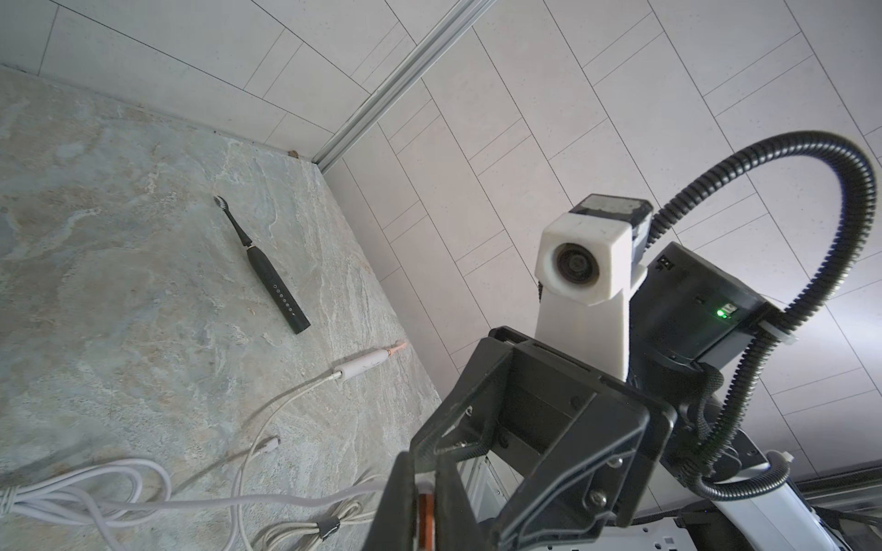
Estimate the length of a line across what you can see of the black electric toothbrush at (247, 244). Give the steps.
True size ~ 22.2 cm
Opposite edges: (216, 196), (303, 330)
Size in the image = sqrt((303 - 216)**2 + (330 - 196)**2) = 160 px
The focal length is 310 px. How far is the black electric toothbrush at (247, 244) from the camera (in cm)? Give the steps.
Distance from the camera = focal length * true size / size in the image = 310 * 22.2 / 160 = 43.0 cm
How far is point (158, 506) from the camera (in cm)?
25.7
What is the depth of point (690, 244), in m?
0.545
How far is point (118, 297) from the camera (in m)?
0.299
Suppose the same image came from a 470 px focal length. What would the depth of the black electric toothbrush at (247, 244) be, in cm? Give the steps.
Distance from the camera = focal length * true size / size in the image = 470 * 22.2 / 160 = 65.2 cm
